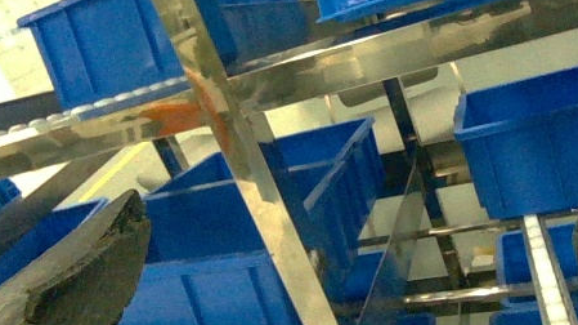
gripper advance needed to reach the steel shelving near [189, 56]: 0.31 m
end effector lateral offset to the steel shelving near [189, 56]: Left by 0.12 m
